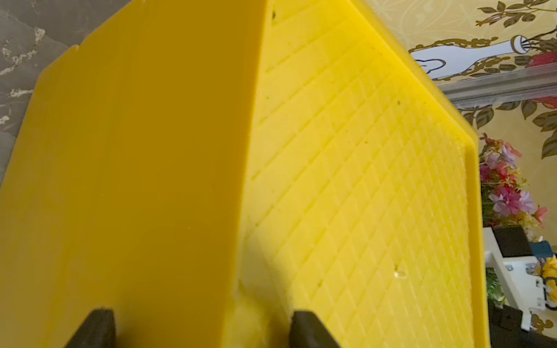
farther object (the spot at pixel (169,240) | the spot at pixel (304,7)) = spot at pixel (304,7)
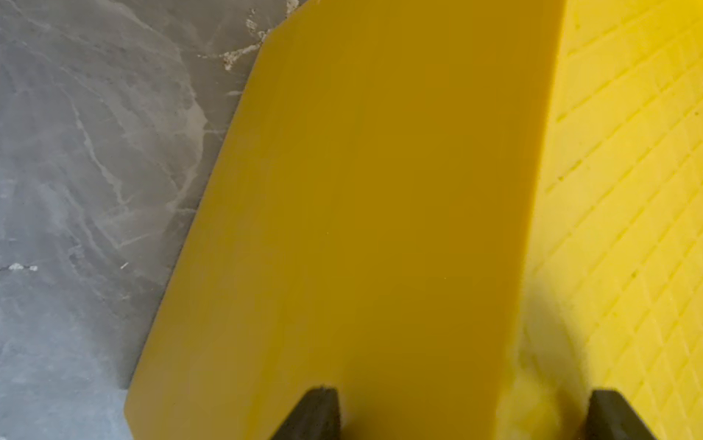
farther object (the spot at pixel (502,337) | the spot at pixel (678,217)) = spot at pixel (678,217)
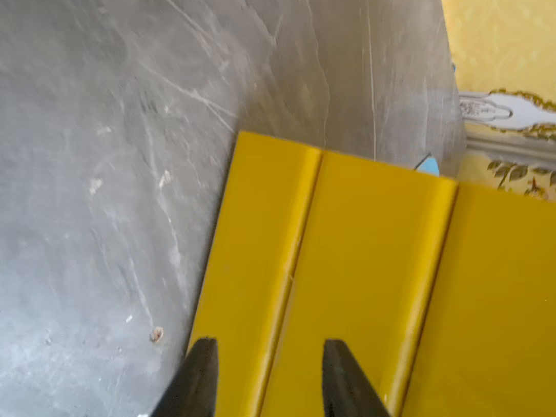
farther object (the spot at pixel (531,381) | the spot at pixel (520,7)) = spot at pixel (520,7)
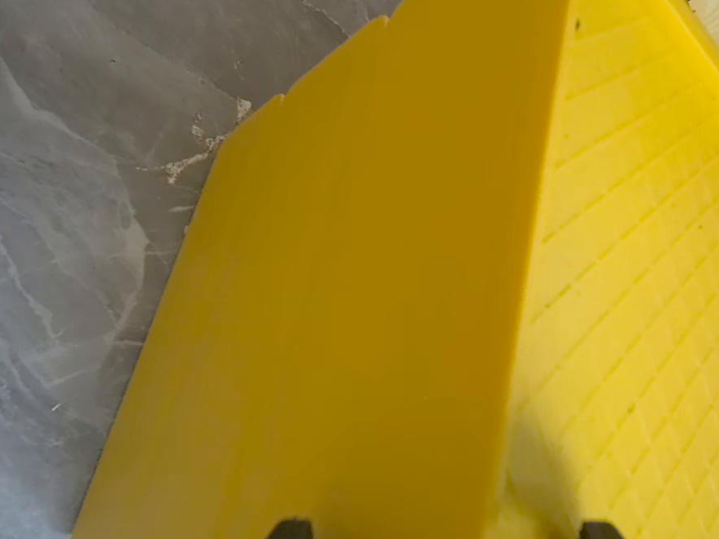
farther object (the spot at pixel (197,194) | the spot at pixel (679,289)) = spot at pixel (197,194)
